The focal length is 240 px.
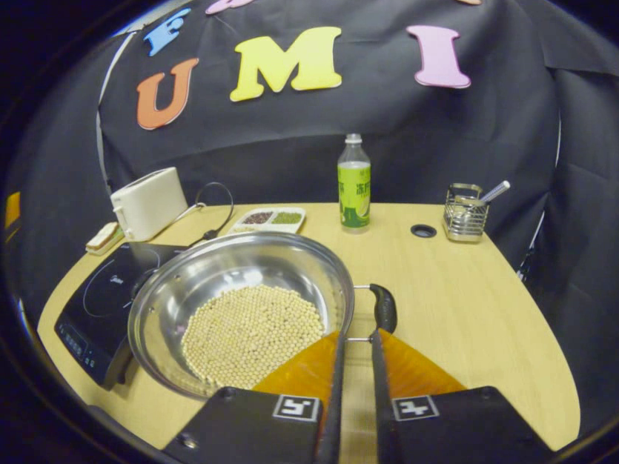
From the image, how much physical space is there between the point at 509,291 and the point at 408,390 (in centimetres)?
32.9

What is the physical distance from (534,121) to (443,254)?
0.674 metres

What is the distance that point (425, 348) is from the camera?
0.722 feet

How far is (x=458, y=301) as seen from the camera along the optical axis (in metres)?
0.272

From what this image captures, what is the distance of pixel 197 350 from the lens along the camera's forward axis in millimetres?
232

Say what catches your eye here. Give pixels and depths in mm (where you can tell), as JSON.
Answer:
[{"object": "wire utensil holder", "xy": [465, 212]}, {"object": "pot", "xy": [241, 307], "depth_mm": 294}, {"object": "wooden table", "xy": [473, 318], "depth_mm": 238}, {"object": "dark side handle", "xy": [385, 308]}, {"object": "white toaster", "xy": [148, 202]}, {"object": "induction cooktop", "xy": [98, 303]}]

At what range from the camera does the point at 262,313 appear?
0.282m

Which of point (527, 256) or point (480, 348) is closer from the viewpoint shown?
point (480, 348)

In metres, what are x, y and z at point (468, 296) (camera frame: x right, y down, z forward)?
(0.225, 0.105, 0.276)

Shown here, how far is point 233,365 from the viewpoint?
21.3 centimetres

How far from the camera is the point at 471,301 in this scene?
10.48 inches

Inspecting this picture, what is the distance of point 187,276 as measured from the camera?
31.2 centimetres

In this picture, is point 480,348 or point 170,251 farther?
point 170,251

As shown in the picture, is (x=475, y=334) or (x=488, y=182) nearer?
(x=475, y=334)

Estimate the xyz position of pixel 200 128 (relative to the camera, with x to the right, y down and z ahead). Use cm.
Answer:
(-40.7, -41.3, 71.5)

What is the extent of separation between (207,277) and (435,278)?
34.8cm

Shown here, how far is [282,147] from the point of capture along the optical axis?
2.360 feet

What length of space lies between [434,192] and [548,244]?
498mm
